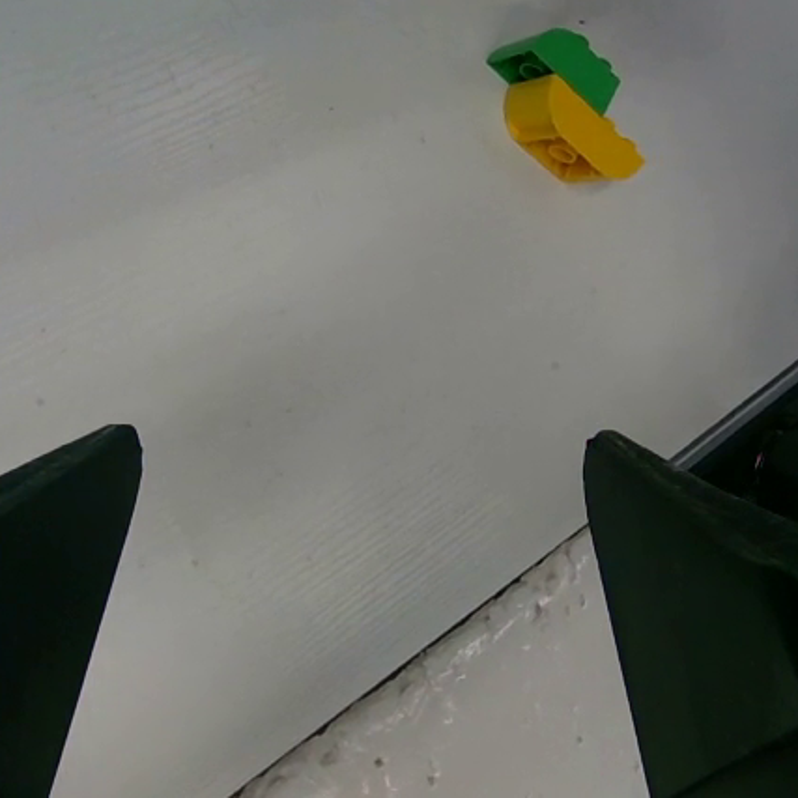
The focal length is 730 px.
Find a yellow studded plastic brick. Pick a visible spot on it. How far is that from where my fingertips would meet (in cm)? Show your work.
Where the fingertips would meet: pixel (355, 443), depth ≈ 14.9 cm
Yellow studded plastic brick: pixel (574, 142), depth ≈ 30.9 cm
Ahead = object depth - fingertip depth = 30.9 - 14.9 = 16.0 cm
Right of the fingertips ≈ 8.7 cm
Down from the fingertips ≈ -10.9 cm
Distance = √(ahead² + right² + down²) = √(16.0² + 8.7² + (-10.9)²) = 21.2 cm
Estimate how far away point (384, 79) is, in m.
0.297
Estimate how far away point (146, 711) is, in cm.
29.3
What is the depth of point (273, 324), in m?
0.292
